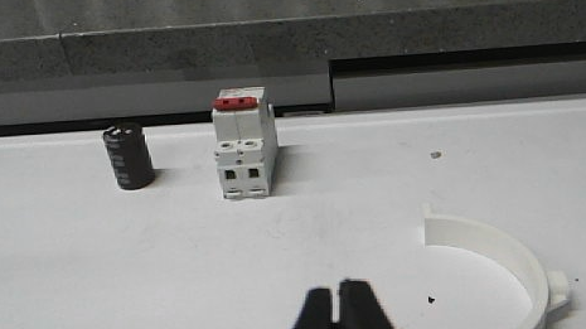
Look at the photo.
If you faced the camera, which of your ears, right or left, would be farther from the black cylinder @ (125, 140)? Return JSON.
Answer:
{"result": "left"}
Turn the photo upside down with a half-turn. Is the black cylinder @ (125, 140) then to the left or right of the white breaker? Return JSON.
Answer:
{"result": "right"}
